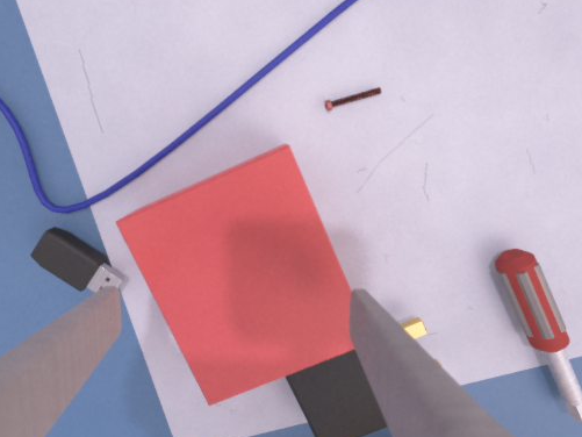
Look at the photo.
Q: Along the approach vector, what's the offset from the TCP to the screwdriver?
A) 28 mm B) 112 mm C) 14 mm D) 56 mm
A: A
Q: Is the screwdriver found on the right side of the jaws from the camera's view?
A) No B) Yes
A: B
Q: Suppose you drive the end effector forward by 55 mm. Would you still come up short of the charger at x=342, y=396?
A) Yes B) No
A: B
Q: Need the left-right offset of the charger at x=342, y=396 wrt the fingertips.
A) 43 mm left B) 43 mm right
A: B
